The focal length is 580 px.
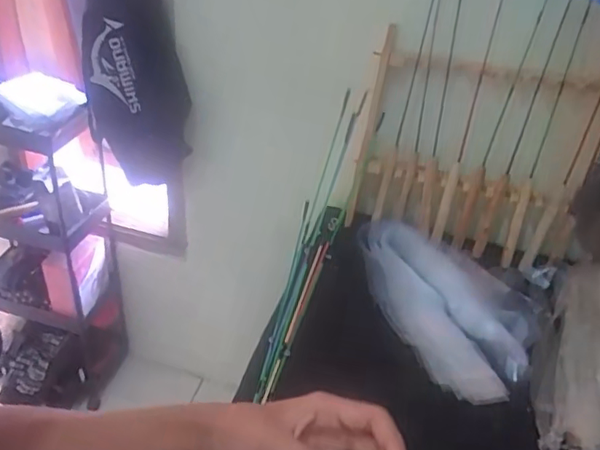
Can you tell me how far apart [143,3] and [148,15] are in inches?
0.87

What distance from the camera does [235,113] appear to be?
4.365ft

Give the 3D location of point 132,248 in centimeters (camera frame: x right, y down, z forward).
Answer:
(-43.3, 6.1, 147.1)

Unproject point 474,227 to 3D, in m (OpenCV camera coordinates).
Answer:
(0.324, 0.005, 1.104)

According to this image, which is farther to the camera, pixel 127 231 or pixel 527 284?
pixel 127 231

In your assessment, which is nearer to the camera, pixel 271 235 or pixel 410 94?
pixel 410 94

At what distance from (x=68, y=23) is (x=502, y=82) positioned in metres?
1.019

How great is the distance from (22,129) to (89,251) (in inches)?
14.69

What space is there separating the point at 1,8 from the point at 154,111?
0.447 metres

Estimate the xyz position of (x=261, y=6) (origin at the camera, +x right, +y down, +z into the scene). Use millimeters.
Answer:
(-75, -429, 1130)

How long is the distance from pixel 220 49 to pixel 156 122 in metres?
0.279

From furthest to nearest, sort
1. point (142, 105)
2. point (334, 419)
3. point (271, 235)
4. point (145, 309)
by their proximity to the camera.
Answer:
point (145, 309) > point (271, 235) > point (142, 105) > point (334, 419)

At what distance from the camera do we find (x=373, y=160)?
1079mm

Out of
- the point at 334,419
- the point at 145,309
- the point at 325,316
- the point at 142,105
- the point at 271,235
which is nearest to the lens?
the point at 334,419

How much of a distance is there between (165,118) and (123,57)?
13.9 centimetres

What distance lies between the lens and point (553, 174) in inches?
39.85

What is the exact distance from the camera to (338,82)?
1.091 metres

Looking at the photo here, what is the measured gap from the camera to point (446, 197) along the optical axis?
1076 mm

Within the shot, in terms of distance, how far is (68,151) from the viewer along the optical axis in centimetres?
156.3

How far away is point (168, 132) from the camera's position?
111.4 cm

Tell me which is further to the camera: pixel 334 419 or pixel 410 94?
pixel 410 94

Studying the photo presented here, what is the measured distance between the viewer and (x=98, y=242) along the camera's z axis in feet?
4.574

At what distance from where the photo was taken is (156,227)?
143.1 centimetres
